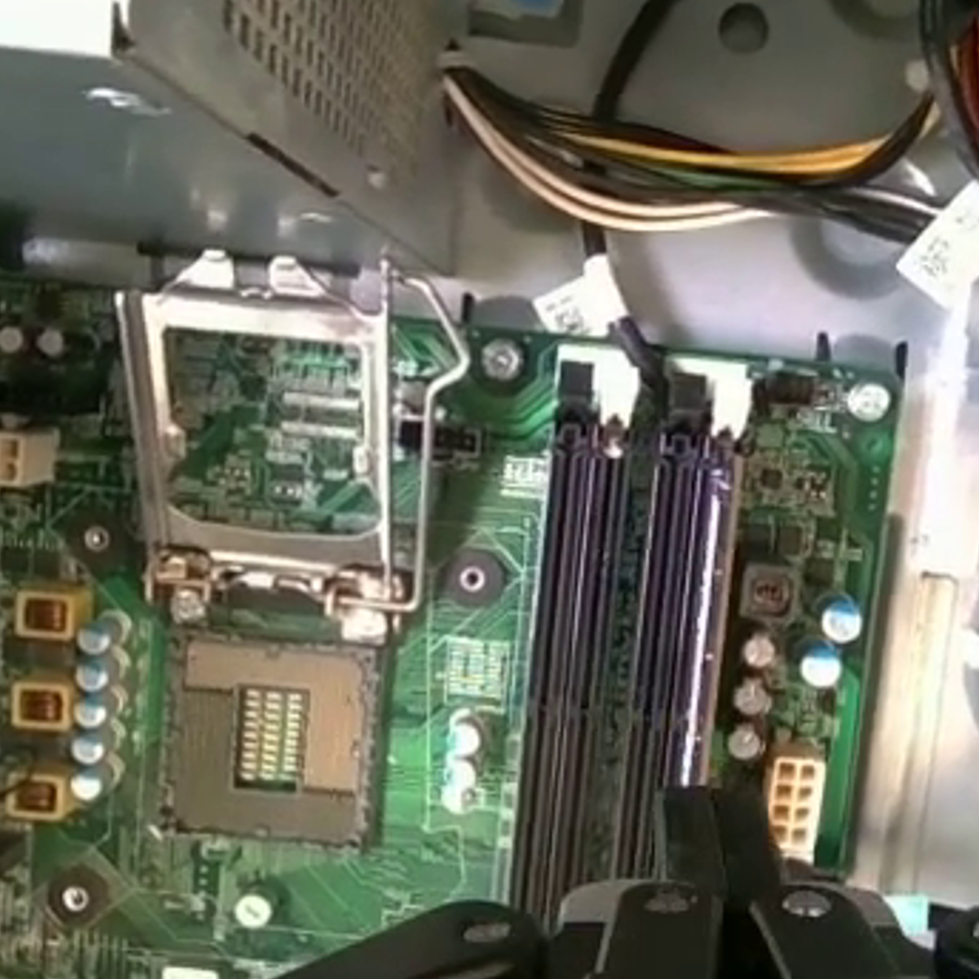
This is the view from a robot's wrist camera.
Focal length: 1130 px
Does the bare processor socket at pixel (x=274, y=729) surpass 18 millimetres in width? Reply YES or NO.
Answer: YES
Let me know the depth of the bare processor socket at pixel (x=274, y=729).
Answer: 224 millimetres
